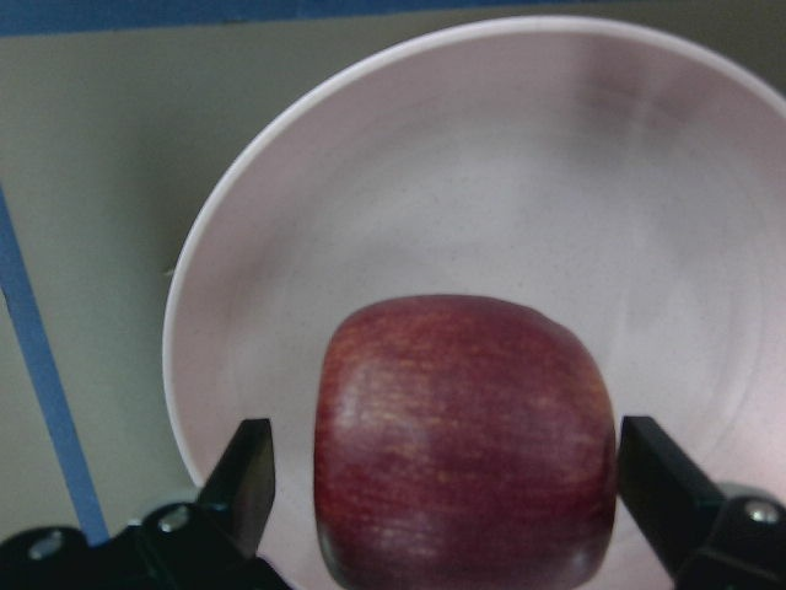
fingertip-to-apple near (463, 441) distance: 1.9 inches
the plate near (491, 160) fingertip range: 3.0 inches
